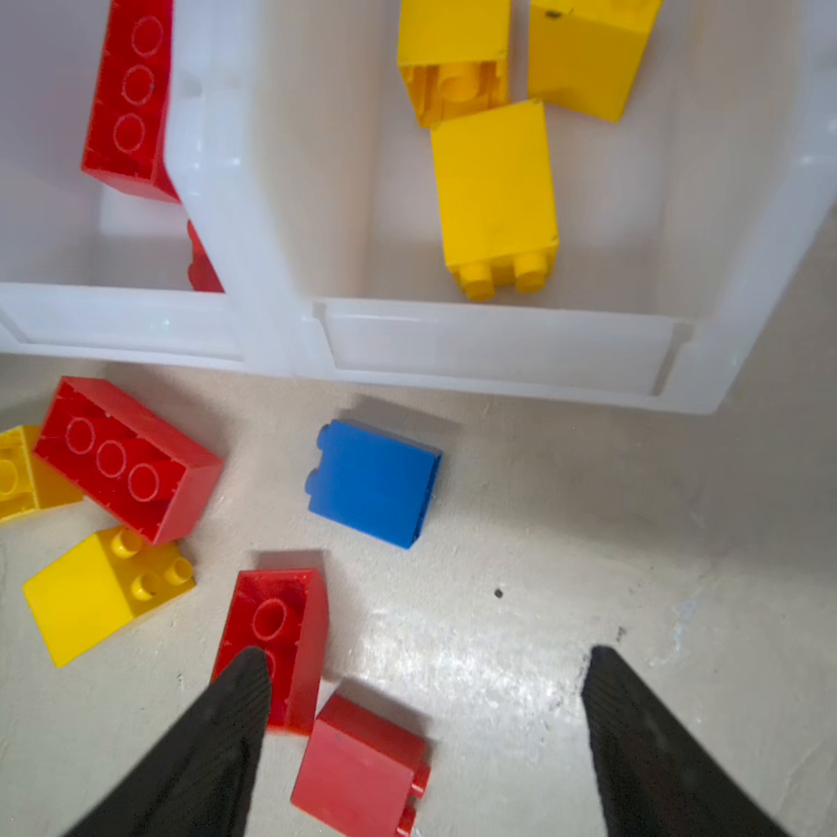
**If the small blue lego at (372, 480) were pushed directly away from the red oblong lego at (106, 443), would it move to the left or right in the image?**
Right

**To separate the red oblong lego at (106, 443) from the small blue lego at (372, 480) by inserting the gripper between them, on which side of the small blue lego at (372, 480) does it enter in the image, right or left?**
Left

